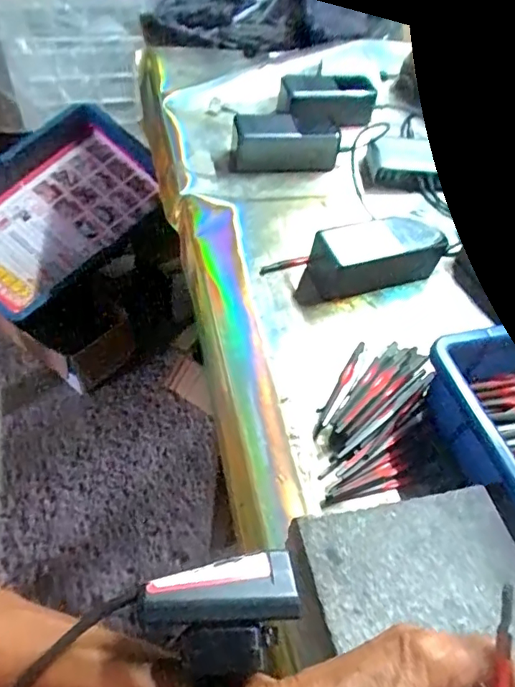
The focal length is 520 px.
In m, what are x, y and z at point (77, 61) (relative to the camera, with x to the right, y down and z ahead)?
(-0.433, -0.677, 1.255)

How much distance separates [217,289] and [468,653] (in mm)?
380

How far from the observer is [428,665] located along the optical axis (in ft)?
0.705

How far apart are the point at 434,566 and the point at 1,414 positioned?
908 mm

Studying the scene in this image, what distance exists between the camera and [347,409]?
0.420 metres

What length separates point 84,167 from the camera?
1060 millimetres

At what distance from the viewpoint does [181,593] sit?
218 millimetres

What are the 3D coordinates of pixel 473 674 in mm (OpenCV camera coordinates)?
(90, 138, 219)

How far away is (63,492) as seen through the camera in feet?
2.993

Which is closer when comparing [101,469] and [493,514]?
[493,514]

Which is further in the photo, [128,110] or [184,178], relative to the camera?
[128,110]

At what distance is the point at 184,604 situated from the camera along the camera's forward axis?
21.7cm

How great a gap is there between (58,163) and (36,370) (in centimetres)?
41.1

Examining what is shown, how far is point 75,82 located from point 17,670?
1405mm

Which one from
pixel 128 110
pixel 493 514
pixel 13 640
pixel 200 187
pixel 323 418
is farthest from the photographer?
pixel 128 110

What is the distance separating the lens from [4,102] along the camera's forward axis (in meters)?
1.343

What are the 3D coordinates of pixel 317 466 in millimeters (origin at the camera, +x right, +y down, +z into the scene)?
(47, 97, 413)

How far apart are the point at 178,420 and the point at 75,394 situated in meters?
0.209

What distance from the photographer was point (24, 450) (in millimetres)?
958

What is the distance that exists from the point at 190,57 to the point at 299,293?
477 millimetres

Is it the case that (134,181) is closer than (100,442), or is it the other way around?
(100,442)

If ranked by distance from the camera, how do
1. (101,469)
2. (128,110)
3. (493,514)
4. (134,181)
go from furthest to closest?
(128,110), (134,181), (101,469), (493,514)

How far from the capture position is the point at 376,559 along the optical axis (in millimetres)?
318
